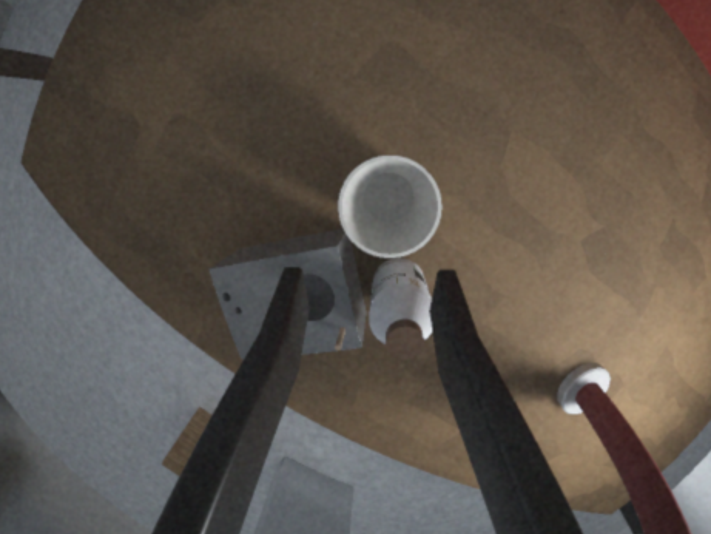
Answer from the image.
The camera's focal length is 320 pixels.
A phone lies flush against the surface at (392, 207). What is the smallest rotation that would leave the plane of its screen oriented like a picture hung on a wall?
~90 degrees
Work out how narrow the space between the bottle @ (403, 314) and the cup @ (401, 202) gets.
~2.7 centimeters
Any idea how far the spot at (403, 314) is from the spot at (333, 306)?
~7.1 centimeters
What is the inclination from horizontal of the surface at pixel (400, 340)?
~0 degrees
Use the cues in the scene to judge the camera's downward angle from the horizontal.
~71 degrees
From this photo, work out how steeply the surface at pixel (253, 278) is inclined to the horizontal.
~0 degrees
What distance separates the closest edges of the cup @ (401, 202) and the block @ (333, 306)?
~1.5 centimeters
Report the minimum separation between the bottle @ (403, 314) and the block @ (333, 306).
~1.4 centimeters
